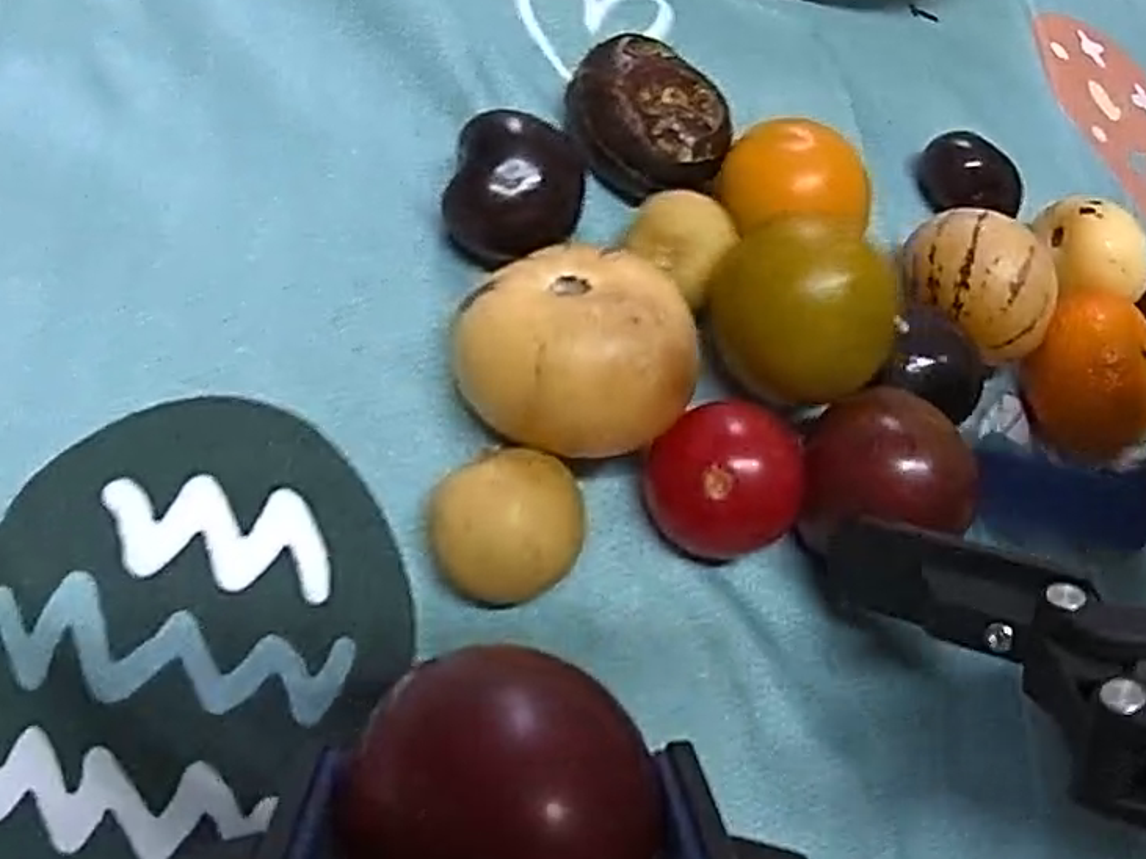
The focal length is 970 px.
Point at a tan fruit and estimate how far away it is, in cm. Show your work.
Pixel: (499, 519)
Endpoints: (438, 565), (579, 487)
Size in pixels = sqrt((579 - 438)**2 + (565 - 487)**2) = 161 px
Real size ~ 2.8 cm
Distance = focal length * real size / size in pixels = 970 * 2.8 / 161 = 16.9 cm
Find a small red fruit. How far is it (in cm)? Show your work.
Pixel: (726, 477)
Endpoints: (646, 506), (804, 453)
Size in pixels = sqrt((804 - 646)**2 + (506 - 453)**2) = 167 px
Real size ~ 3.2 cm
Distance = focal length * real size / size in pixels = 970 * 3.2 / 167 = 18.6 cm
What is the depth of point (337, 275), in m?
0.19
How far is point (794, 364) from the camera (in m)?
0.18
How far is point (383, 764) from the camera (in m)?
0.11
